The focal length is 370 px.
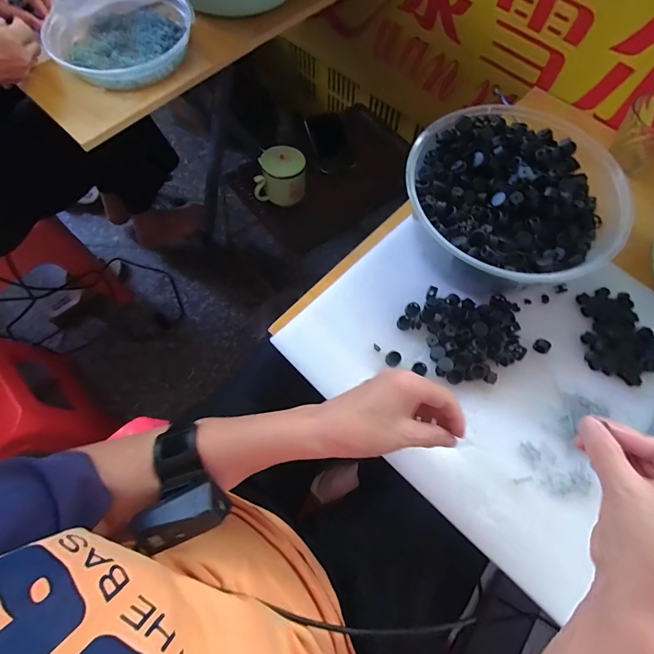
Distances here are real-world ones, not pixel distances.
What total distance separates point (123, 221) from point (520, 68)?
1364 mm

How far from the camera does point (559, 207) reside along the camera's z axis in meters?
0.425

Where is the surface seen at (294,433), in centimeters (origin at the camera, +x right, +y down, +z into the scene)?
(-2.8, 9.1, 31.4)

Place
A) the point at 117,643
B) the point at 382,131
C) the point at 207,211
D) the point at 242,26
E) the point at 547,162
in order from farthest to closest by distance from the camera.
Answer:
the point at 207,211
the point at 382,131
the point at 242,26
the point at 547,162
the point at 117,643

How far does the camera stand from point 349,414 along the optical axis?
12.36 inches

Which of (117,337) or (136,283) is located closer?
(117,337)

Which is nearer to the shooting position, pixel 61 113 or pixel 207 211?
pixel 61 113

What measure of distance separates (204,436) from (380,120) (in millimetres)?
811

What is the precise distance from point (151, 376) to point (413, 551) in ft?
2.810

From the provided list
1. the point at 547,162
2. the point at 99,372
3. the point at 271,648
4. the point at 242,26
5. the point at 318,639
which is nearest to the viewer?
the point at 271,648

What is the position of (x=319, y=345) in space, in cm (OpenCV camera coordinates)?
(-0.9, 2.2, 44.4)

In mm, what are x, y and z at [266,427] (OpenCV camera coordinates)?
(-52, 87, 316)

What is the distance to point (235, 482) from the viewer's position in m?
0.335

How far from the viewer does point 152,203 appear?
128.4 cm

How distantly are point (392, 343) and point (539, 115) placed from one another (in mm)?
348

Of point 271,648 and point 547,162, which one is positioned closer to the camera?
point 271,648

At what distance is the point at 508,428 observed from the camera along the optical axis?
16.13 inches

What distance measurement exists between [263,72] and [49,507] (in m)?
1.429

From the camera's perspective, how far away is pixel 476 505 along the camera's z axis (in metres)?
0.381

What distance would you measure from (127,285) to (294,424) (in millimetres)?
1176

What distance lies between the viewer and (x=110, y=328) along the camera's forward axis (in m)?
1.164

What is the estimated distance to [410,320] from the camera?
0.452m

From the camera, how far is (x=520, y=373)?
0.426 metres
